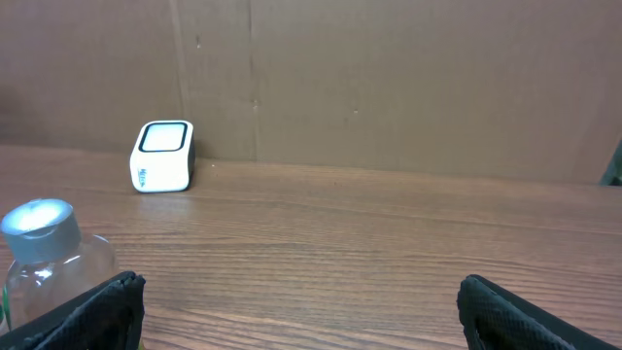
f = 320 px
distance from camera to the spot at [371, 150]? Tell me briefly.
Answer: 24.0 inches.
How far is the spot at [496, 124] away from the spot at [228, 88]? Tell me briefly.
Answer: Somewhere around 19.4 inches.
Does the spot at [216, 121] sit beyond the 50 inches mark from the camera? Write 1 for yes and 0 for no.
Answer: 0
